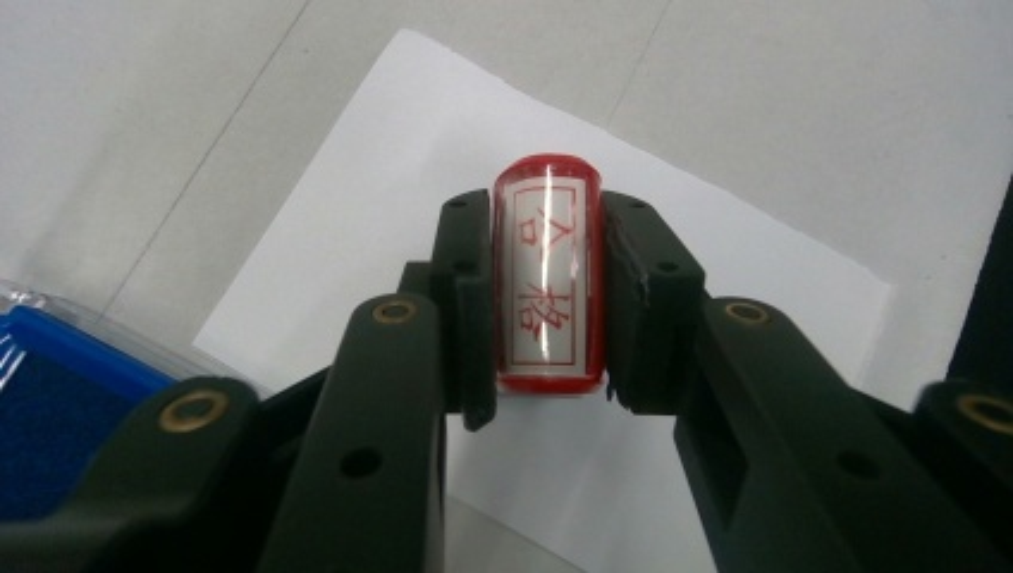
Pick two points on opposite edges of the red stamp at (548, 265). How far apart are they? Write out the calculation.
Physical size: about 4.8 cm
Edges: (548, 153), (548, 392)
Size in pixels = 392 - 153 = 239 px
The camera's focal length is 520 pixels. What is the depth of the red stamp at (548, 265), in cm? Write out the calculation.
Depth = focal length * physical size / size in pixels = 520 * 4.8 / 239 = 10.4 cm
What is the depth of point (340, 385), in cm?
6.4
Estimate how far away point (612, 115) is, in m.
0.143
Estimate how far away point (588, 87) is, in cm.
14.5
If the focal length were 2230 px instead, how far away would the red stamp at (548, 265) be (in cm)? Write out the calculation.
Depth = focal length * physical size / size in pixels = 2230 * 4.8 / 239 = 44.8 cm
